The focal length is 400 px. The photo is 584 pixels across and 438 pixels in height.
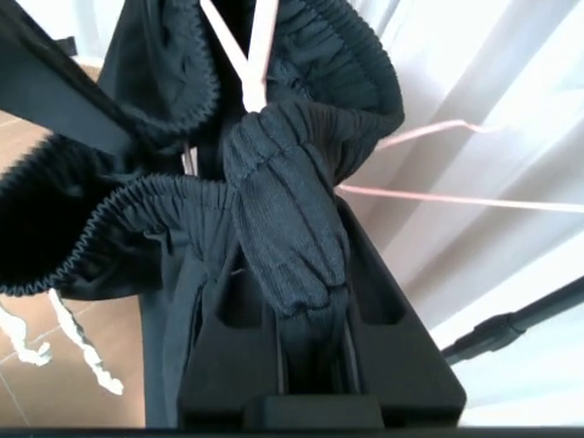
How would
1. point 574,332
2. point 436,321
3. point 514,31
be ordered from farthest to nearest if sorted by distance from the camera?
point 436,321, point 574,332, point 514,31

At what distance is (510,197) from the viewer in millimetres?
644

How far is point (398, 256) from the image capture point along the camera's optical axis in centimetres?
92.4

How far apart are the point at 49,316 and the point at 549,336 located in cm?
121.5

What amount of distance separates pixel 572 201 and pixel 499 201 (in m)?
0.09

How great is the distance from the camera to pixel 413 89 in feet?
2.13

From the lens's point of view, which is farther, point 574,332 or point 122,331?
point 122,331

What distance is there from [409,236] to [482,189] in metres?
0.22

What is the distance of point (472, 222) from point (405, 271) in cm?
24.8

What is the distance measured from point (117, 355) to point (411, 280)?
31.82 inches

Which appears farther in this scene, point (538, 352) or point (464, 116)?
point (538, 352)

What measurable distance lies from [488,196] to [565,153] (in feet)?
0.45

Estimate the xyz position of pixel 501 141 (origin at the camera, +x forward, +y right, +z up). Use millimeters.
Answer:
(604, 313, 115)

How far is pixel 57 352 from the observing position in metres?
1.00

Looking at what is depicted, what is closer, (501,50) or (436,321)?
(501,50)

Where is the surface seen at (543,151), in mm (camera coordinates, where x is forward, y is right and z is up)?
(570, 353, 95)

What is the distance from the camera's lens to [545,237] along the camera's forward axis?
25.64 inches

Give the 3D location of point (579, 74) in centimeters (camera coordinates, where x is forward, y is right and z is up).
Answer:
(48.6, 34.3, 17.2)

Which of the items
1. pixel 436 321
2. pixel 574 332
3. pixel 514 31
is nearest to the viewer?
pixel 514 31

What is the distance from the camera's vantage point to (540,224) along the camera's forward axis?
0.64m

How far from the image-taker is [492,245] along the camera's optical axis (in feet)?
2.39

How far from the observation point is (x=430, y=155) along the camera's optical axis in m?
0.71

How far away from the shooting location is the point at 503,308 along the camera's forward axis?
2.598 ft
